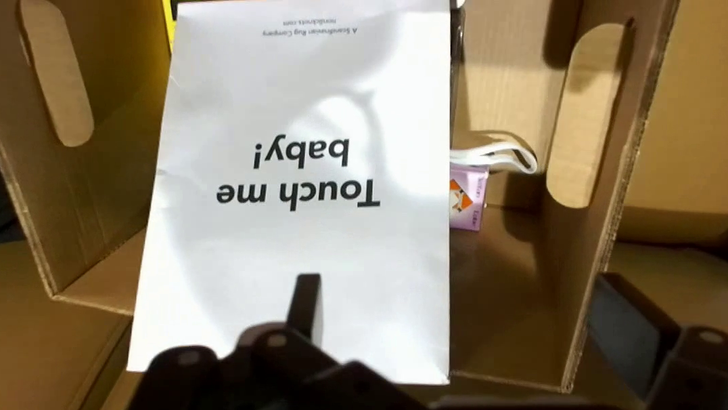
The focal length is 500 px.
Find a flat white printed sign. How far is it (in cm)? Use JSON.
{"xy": [310, 251], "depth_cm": 36.5}
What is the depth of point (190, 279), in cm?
37.4
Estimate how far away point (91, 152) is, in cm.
41.2
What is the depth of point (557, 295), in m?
0.388
